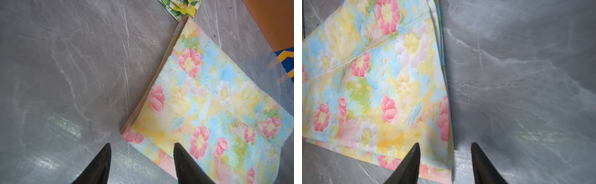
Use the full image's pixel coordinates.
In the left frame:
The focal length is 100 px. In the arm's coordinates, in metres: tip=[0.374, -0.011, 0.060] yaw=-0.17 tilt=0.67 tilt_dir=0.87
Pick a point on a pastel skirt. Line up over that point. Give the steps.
Pastel skirt: pixel (214, 103)
Spot straight below the gripper: (131, 137)
Offset right in the picture ≈ 0.156 m
Offset up in the picture ≈ 0.037 m
Picture right, in the arm's axes = (cos(yaw), sin(yaw)) = (cos(-0.17), sin(-0.17)) = (0.986, -0.169)
Picture up, in the arm's axes = (-sin(yaw), cos(yaw)) = (0.169, 0.986)
Move = offset right * picture right + offset up * picture up = 0.156 * (0.986, -0.169) + 0.037 * (0.169, 0.986) = (0.160, 0.010) m
Target = tip + move = (0.374, -0.011) + (0.160, 0.010) = (0.534, -0.001) m
Length of the move = sqrt(0.160^2 + 0.010^2) = 0.160 m
Already lined up (within 0.02 m)? 0.160 >= 0.02, so no
